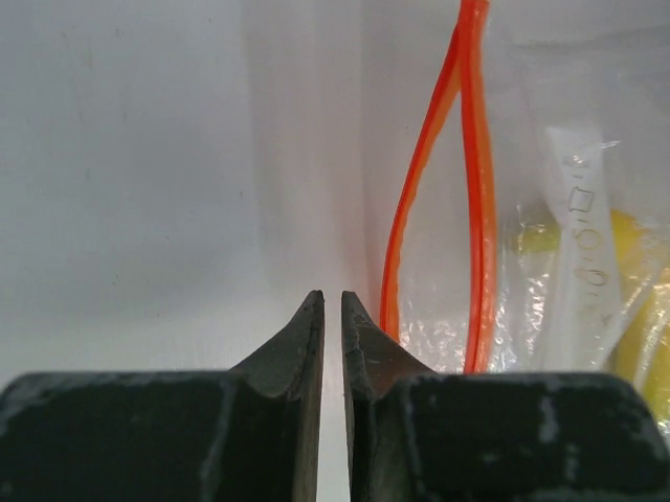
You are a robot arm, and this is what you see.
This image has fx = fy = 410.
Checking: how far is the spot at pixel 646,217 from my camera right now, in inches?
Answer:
9.9
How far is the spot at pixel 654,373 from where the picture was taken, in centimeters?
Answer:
24.4
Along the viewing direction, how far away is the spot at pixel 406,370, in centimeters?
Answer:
8.0
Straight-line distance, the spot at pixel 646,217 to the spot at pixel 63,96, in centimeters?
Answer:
31.8
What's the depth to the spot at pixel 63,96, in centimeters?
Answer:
15.7
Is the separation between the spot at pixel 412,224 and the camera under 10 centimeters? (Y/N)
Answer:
N
